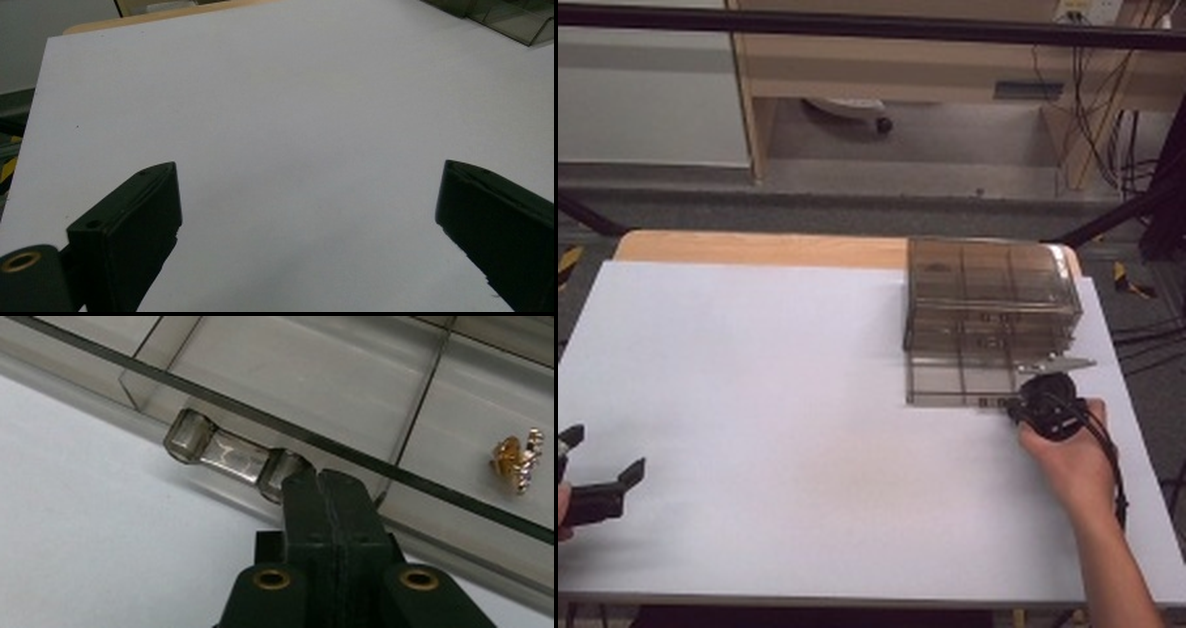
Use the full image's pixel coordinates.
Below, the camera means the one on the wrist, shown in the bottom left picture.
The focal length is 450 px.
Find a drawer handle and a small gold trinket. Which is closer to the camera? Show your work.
Drawer handle: at (232, 451), depth ≈ 9.7 cm
Small gold trinket: at (517, 459), depth ≈ 12.4 cm
Comparison: 9.7 < 12.4
Answer: drawer handle
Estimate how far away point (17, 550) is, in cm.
11.5
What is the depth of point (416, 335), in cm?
14.2
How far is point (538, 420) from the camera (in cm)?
13.2
